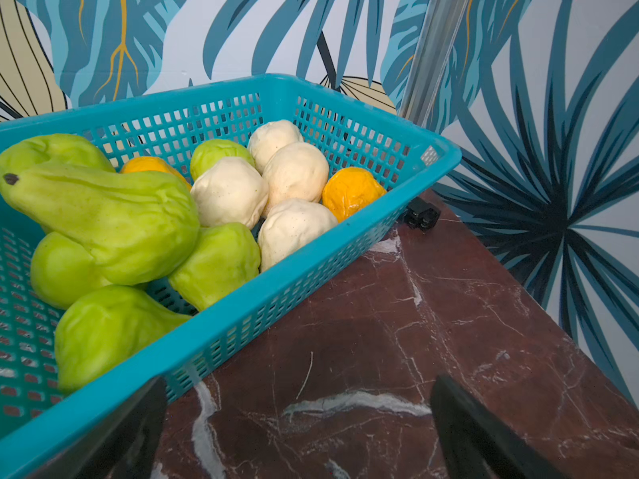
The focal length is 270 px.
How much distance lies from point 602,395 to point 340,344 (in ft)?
0.651

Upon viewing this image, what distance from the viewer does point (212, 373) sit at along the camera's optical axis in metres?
0.194

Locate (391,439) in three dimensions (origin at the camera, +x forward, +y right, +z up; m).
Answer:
(0.183, 0.046, -0.122)

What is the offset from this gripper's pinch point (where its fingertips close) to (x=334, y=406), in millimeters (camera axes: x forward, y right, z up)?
(96, 17, -59)

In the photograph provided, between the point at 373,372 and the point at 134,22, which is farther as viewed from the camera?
the point at 134,22

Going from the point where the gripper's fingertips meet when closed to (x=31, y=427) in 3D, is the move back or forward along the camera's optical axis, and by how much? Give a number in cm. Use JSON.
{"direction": "back", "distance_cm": 1.9}

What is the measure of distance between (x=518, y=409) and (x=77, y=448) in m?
0.258

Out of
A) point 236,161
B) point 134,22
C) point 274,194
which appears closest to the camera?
point 236,161

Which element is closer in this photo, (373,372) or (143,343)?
(143,343)

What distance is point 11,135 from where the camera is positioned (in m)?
0.200

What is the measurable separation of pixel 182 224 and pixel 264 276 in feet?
0.241

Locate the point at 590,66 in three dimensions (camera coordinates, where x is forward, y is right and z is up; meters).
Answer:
(0.257, 0.238, 0.143)

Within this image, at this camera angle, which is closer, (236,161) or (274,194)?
(236,161)

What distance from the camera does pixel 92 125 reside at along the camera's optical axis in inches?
9.25

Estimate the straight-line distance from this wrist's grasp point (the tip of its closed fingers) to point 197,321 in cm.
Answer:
4.8

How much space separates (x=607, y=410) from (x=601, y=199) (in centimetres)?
16.2

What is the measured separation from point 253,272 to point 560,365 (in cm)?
25.8

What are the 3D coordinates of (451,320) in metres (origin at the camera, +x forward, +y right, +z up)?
(0.253, 0.116, -0.067)

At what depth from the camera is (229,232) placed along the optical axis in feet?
0.656

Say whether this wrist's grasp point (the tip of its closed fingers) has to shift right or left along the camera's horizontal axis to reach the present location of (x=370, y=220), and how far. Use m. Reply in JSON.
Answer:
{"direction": "right", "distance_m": 0.037}

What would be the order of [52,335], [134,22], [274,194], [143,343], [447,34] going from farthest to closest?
1. [447,34]
2. [134,22]
3. [274,194]
4. [52,335]
5. [143,343]

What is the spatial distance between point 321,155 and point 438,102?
0.262 m

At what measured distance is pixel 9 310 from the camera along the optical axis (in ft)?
0.489

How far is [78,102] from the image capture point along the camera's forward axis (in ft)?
1.080

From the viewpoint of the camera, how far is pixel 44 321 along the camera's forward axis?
0.554ft

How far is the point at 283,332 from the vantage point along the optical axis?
22.3 cm

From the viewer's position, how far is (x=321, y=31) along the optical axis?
369mm
